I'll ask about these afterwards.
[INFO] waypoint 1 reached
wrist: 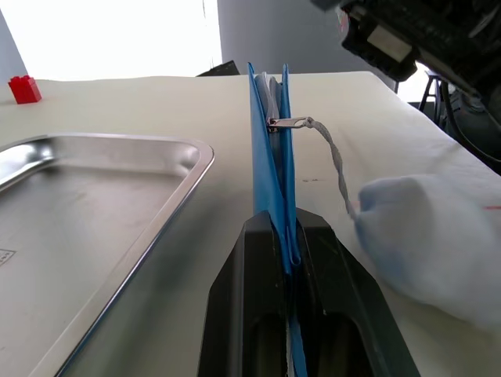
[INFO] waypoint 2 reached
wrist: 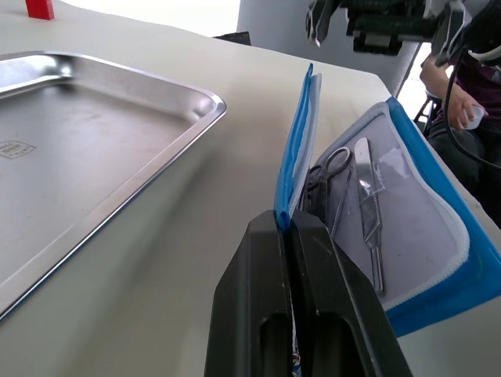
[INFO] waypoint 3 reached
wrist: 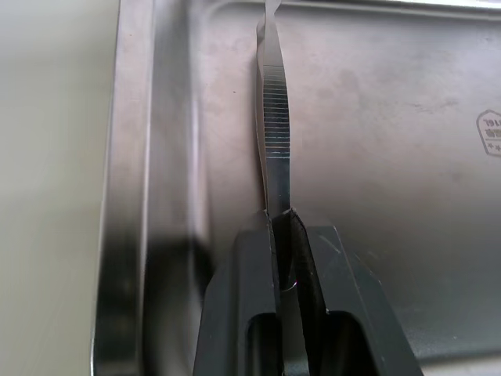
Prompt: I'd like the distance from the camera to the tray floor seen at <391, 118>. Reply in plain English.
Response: The camera sees the tray floor seen at <391, 118> at a depth of 0.139 m.

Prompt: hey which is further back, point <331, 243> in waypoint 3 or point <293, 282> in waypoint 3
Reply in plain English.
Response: Of point <331, 243> in waypoint 3 and point <293, 282> in waypoint 3, the more distant from the viewpoint is point <293, 282> in waypoint 3.

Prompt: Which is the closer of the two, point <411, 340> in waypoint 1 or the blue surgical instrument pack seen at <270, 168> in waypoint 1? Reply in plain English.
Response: Comparing point <411, 340> in waypoint 1 with the blue surgical instrument pack seen at <270, 168> in waypoint 1, the nearer to the camera is the blue surgical instrument pack seen at <270, 168> in waypoint 1.

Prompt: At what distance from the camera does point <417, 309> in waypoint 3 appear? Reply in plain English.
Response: Seen from the camera, point <417, 309> in waypoint 3 lies at a depth of 0.105 m.

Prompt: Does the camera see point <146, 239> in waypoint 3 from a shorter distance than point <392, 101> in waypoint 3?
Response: yes

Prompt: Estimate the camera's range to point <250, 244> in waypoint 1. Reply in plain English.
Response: Point <250, 244> in waypoint 1 has a depth from the camera of 0.072 m.

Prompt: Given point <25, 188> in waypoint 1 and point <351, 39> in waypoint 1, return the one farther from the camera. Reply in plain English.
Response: Of point <25, 188> in waypoint 1 and point <351, 39> in waypoint 1, the one with the larger depth is point <25, 188> in waypoint 1.

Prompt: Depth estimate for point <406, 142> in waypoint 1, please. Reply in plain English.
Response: The camera sees point <406, 142> in waypoint 1 at a depth of 0.320 m.

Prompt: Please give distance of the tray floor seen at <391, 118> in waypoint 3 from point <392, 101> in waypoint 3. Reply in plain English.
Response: Measured in 3D, the distance from the tray floor seen at <391, 118> in waypoint 3 to point <392, 101> in waypoint 3 is 0.010 m.

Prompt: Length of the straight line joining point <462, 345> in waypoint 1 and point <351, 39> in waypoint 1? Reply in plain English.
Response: distance from point <462, 345> in waypoint 1 to point <351, 39> in waypoint 1 is roughly 0.139 m

